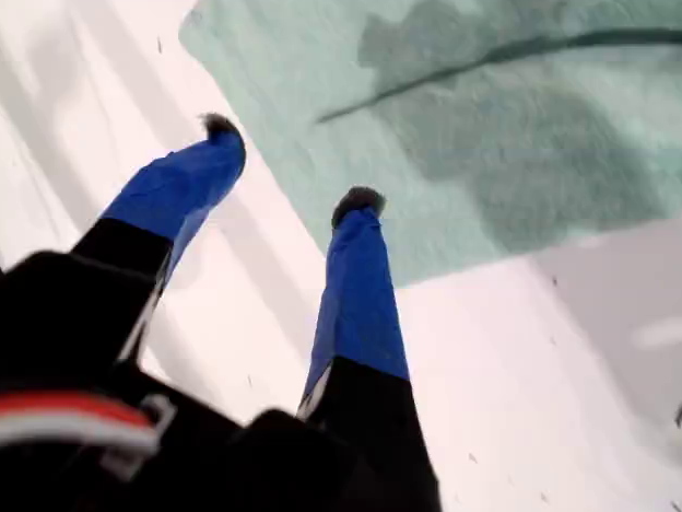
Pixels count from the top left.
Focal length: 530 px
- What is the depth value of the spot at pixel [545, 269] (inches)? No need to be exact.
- 9 inches
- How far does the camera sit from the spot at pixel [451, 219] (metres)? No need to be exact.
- 0.26 metres
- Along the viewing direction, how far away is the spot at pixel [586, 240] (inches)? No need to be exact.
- 9 inches
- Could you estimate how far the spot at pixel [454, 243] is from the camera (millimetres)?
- 263 millimetres
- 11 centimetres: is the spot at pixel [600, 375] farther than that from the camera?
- yes
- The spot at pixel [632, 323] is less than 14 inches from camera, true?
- yes
